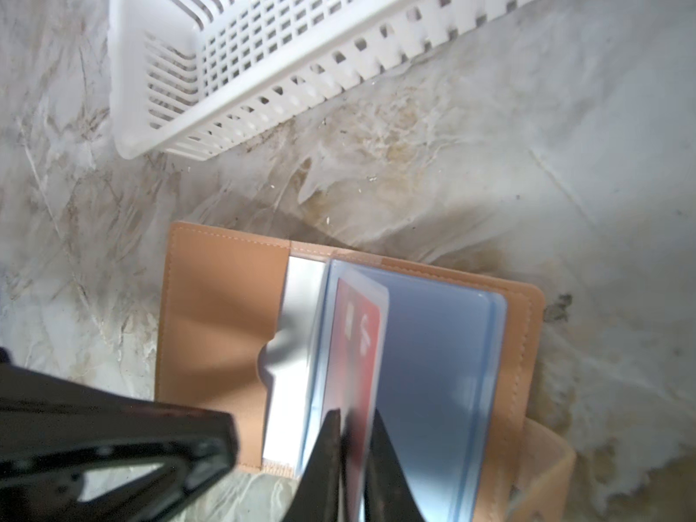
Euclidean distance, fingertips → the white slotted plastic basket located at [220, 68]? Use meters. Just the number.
0.193

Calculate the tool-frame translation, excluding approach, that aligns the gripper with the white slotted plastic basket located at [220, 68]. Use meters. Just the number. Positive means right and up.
[-0.080, 0.105]

